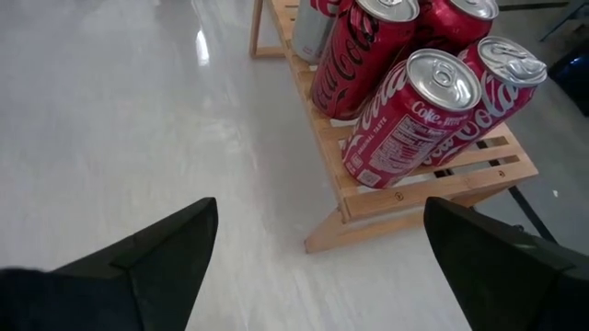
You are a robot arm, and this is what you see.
* **end effector lateral offset to the red cola can at (x=418, y=110):** 70 mm to the right.
* **sideways and up-down end effector shift to the canned beverage at (x=510, y=72):** 146 mm to the right, 43 mm up.
* **fingers to the canned beverage at (x=510, y=72) forward along the tool axis:** 130 mm.
